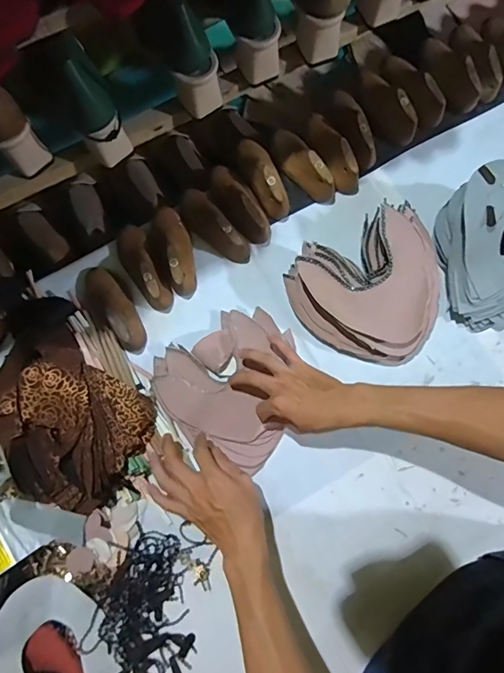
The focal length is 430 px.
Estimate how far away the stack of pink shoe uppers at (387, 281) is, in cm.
58.9
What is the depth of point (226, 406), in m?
0.582
